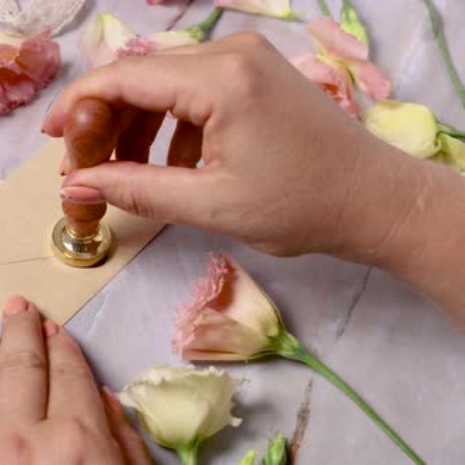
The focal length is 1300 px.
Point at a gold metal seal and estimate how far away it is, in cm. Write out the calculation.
Location: (80, 245)
Endpoints: (52, 243), (111, 248)
Apparent size = sqrt((111 - 52)^2 + (248 - 243)^2) = 59 px
Physical size ≈ 2.5 cm
Distance from the camera = focal length * physical size / apparent size = 1300 * 2.5 / 59 = 55.1 cm
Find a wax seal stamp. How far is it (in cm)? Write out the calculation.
Location: (86, 153)
Endpoints: (79, 266), (93, 98)
Apparent size = sqrt((93 - 79)^2 + (266 - 98)^2) = 169 px
Physical size ≈ 6.8 cm
Distance from the camera = focal length * physical size / apparent size = 1300 * 6.8 / 169 = 52.3 cm
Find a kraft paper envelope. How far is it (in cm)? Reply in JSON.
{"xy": [24, 244], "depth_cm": 56.4}
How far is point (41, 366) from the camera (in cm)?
51.1
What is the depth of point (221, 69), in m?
0.480
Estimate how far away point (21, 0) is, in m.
0.632
